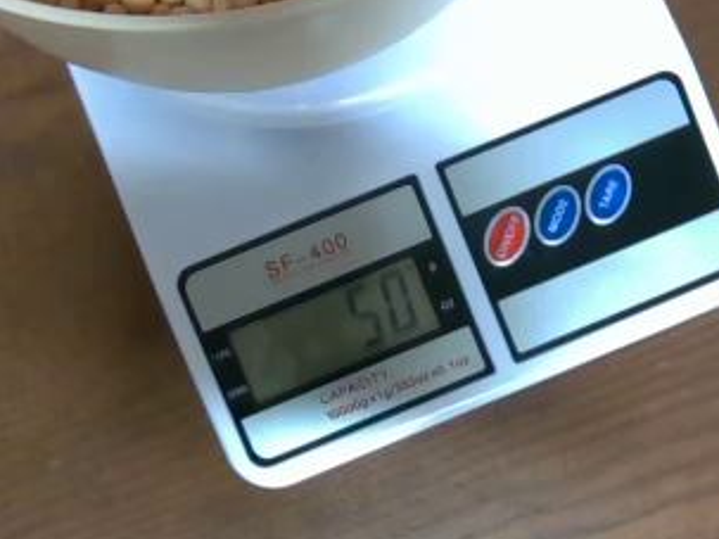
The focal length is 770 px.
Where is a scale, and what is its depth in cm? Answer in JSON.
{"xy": [430, 222], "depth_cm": 19.8}
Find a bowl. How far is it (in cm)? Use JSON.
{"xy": [262, 46], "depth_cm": 13.0}
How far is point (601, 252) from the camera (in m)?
0.20
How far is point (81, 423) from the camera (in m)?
0.22
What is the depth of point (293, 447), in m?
0.20
